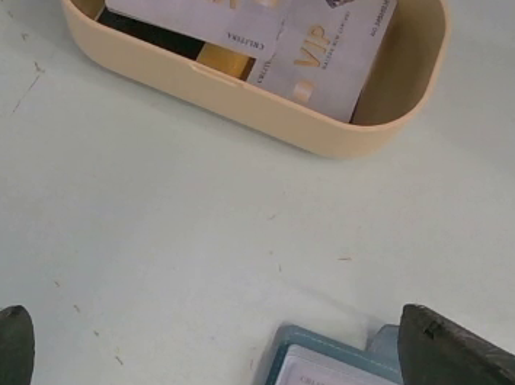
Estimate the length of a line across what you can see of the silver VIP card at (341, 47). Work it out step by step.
Physical size ≈ 4.8 cm
Opposite edges: (286, 24), (373, 61)
Size in pixels = √((373 - 286)² + (61 - 24)²) = 95 px
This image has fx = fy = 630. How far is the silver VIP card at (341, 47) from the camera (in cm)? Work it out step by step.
Distance = focal length × physical size / size in pixels = 630 × 4.8 / 95 = 31.8 cm
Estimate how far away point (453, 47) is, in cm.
35.0
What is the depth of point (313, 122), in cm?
28.6
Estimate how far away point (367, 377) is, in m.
0.283
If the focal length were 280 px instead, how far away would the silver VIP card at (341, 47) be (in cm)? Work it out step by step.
Distance = focal length × physical size / size in pixels = 280 × 4.8 / 95 = 14.1 cm
